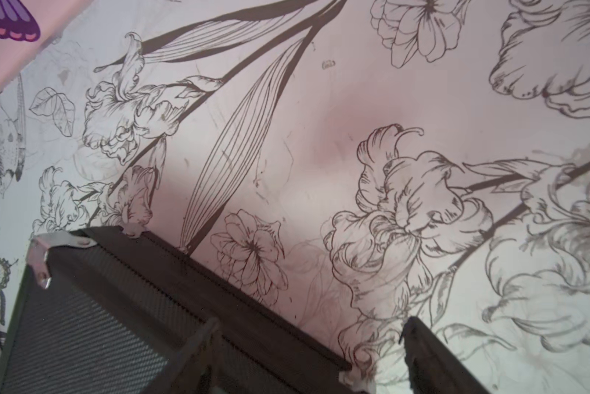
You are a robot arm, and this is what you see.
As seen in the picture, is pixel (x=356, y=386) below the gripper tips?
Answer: Yes.
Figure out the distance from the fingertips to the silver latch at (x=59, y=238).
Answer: About 159mm.
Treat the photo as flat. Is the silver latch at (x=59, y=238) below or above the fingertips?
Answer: Above.
